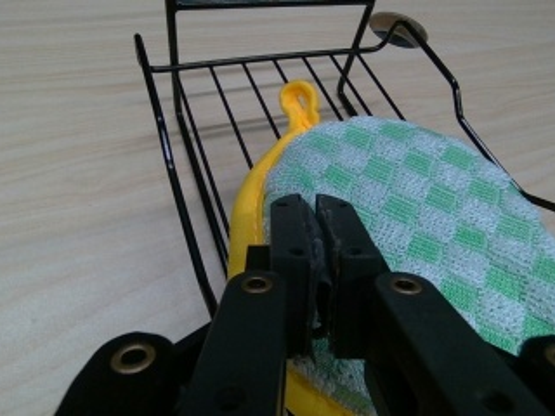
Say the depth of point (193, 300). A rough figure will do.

approximately 16 cm

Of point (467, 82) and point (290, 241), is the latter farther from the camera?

nope

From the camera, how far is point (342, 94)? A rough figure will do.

approximately 25 cm

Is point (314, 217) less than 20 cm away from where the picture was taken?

yep

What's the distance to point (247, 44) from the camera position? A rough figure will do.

approximately 26 cm

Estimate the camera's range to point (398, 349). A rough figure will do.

approximately 6 cm

